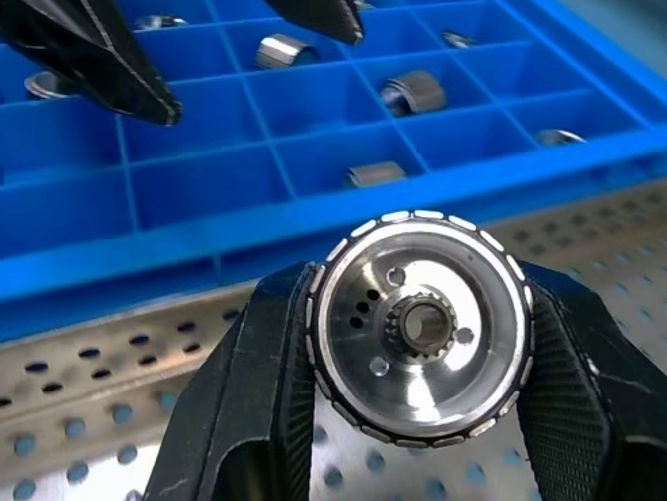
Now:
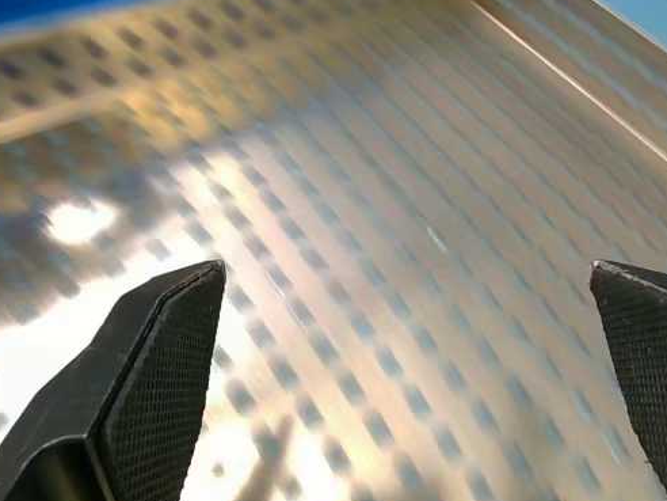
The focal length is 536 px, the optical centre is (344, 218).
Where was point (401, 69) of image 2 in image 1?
[653, 314]
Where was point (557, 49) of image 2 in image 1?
out of view
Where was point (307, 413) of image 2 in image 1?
out of view
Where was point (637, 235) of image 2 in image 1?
out of view
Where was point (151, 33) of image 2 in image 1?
hidden
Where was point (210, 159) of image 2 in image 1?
hidden
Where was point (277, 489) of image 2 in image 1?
out of view
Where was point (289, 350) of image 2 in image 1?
out of view
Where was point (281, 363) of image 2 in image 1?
out of view
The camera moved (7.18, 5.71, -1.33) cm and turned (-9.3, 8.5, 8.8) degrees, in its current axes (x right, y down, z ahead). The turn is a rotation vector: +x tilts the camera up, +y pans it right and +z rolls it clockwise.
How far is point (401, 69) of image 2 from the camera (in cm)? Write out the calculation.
Same point in image 1: (653, 314)
Lens distortion: small
Corrected for the turn = (653, 314) rotated by (9.3, -8.5, -8.8) degrees = (556, 184)
Shift in x = 556 - 401 = 155 px
Pixels from centre = 556 - 344 = 212 px
Depth = (focal length * move right - pixels from centre * move ahead) / shift = (536 * 7.18 - 212 * (-1.33)) / 155 = (3848.48 - (-281.96)) / 155 = 4130.44 / 155 = 26.6 cm
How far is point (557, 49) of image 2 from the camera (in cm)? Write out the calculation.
Same point in image 1: out of view, so can't triangulate
Depth ~ 28.0 cm
